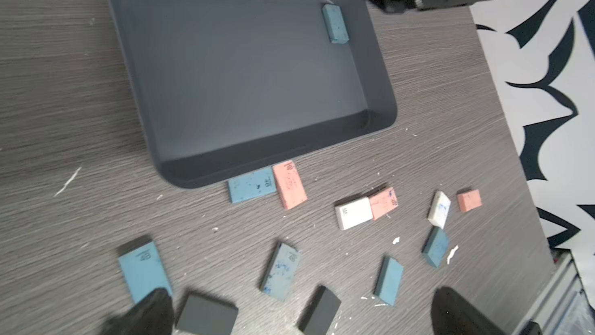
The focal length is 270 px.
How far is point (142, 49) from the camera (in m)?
0.237
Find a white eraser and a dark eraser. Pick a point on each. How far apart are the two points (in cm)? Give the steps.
White eraser: at (353, 213), depth: about 31.2 cm
Dark eraser: at (207, 318), depth: about 21.9 cm
Difference across the image: about 15.0 cm
Depth difference = 31.2 - 21.9 = 9.3 cm
Total distance = sqrt(difference across the image^2 + depth difference^2) = sqrt(15.0^2 + 9.3^2) = 17.6 cm
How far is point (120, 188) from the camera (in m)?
0.213
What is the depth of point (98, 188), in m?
0.207
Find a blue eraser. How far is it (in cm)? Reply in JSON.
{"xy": [331, 11], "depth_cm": 34.6}
